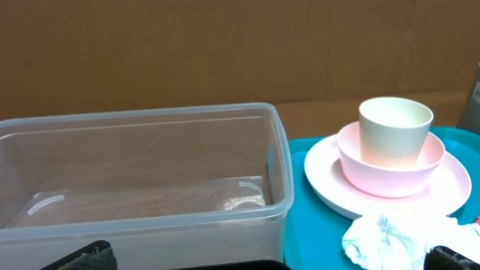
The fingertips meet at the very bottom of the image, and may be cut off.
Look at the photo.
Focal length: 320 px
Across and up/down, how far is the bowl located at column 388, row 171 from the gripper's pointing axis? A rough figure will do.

Right by 12 cm / down by 10 cm.

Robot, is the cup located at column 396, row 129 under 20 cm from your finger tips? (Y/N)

N.

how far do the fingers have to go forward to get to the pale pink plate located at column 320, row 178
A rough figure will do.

Roughly 25 cm.

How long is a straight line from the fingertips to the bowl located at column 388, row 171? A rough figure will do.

Roughly 26 cm.

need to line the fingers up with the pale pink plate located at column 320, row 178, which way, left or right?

Right.

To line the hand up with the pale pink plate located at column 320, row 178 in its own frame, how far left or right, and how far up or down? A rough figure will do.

Right by 6 cm / down by 13 cm.

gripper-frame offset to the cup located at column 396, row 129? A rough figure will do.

Right by 13 cm / down by 6 cm / forward by 23 cm.

